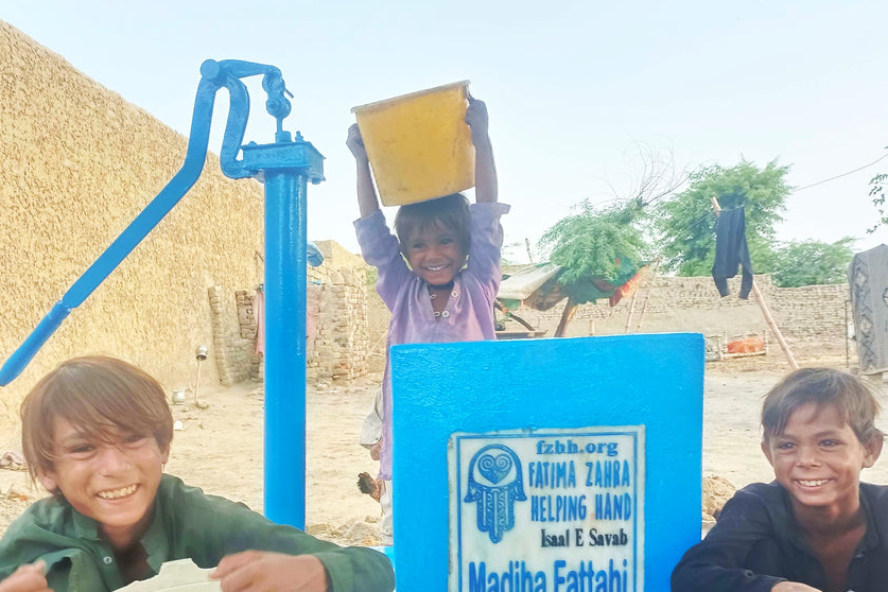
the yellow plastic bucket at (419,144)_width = 29 cm.
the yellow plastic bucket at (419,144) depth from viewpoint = 222 cm.
